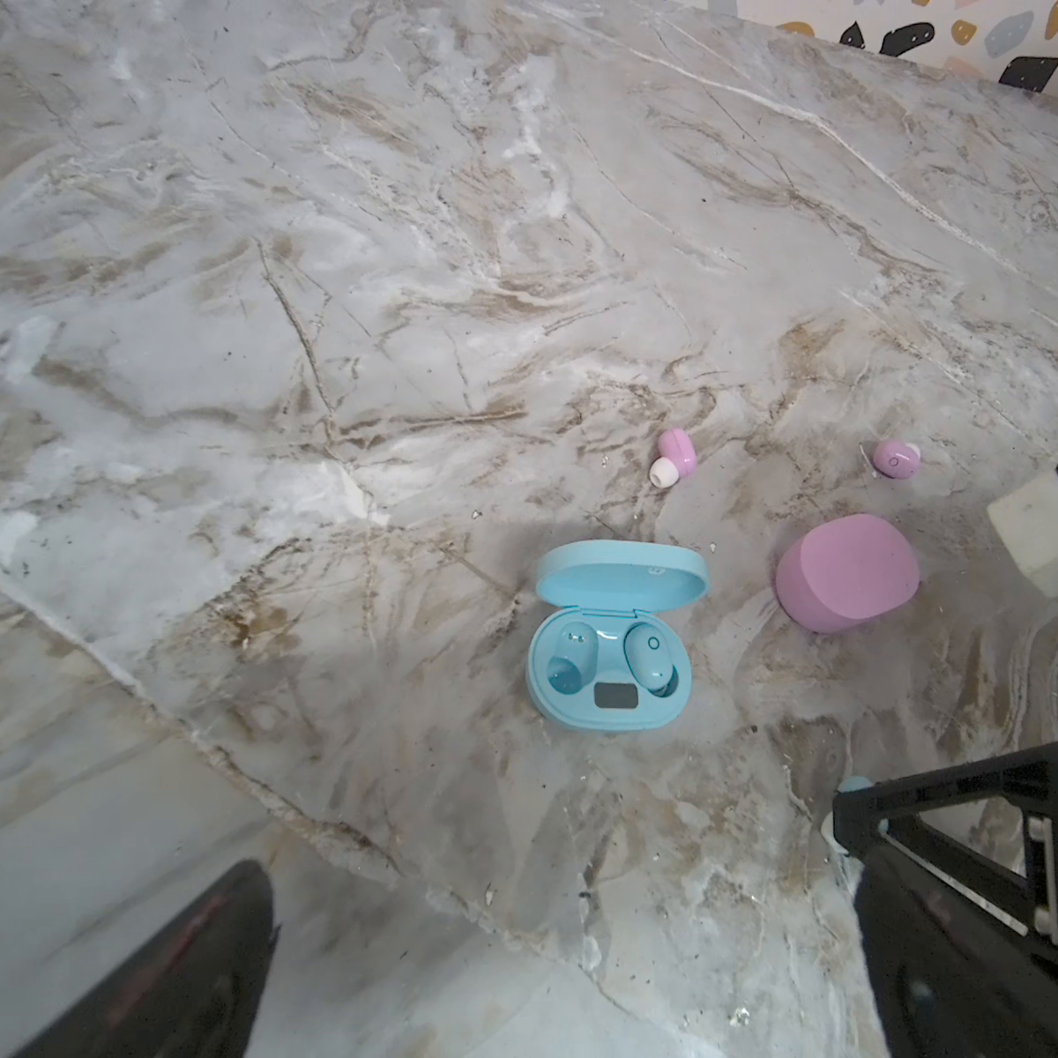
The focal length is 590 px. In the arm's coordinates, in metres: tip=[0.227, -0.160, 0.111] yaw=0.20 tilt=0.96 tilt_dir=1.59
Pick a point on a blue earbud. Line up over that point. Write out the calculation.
Blue earbud: at (646, 648)
Spot straight below the gripper: (470, 892)
Gap right in the picture: about 0.054 m
Gap up in the picture: about 0.070 m
Picture right, in the arm's axes = (cos(yaw), sin(yaw)) = (cos(0.20), sin(0.20)) = (0.980, 0.199)
Picture up, in the arm's axes = (-sin(yaw), cos(yaw)) = (-0.199, 0.980)
Move = gap right * picture right + gap up * picture up = 0.054 * (0.980, 0.199) + 0.070 * (-0.199, 0.980) = (0.039, 0.079) m
New position = tip + move = (0.227, -0.160) + (0.039, 0.079) = (0.266, -0.081) m
Length of the move = sqrt(0.039^2 + 0.079^2) = 0.088 m
Lined up to begin with (within 0.02 m)? 0.088 >= 0.02, so no
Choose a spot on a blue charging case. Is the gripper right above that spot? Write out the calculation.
Blue charging case: at (611, 582)
Spot straight below the gripper: (470, 892)
Gap right in the picture: about 0.040 m
Gap up in the picture: about 0.090 m
Picture right, in the arm's axes = (cos(yaw), sin(yaw)) = (cos(0.20), sin(0.20)) = (0.980, 0.199)
Picture up, in the arm's axes = (-sin(yaw), cos(yaw)) = (-0.199, 0.980)
Move = gap right * picture right + gap up * picture up = 0.040 * (0.980, 0.199) + 0.090 * (-0.199, 0.980) = (0.021, 0.096) m
New position = tip + move = (0.227, -0.160) + (0.021, 0.096) = (0.248, -0.064) m
Length of the move = sqrt(0.021^2 + 0.096^2) = 0.098 m
Lined up (within 0.02 m)? 0.098 >= 0.02, so no
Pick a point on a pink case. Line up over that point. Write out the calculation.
Pink case: at (846, 575)
Spot straight below the gripper: (470, 892)
Gap right in the picture: about 0.140 m
Gap up in the picture: about 0.104 m
Picture right, in the arm's axes = (cos(yaw), sin(yaw)) = (cos(0.20), sin(0.20)) = (0.980, 0.199)
Picture up, in the arm's axes = (-sin(yaw), cos(yaw)) = (-0.199, 0.980)
Move = gap right * picture right + gap up * picture up = 0.140 * (0.980, 0.199) + 0.104 * (-0.199, 0.980) = (0.117, 0.130) m
New position = tip + move = (0.227, -0.160) + (0.117, 0.130) = (0.344, -0.030) m
Length of the move = sqrt(0.117^2 + 0.130^2) = 0.175 m
Lined up to begin with (within 0.02 m)? 0.175 >= 0.02, so no
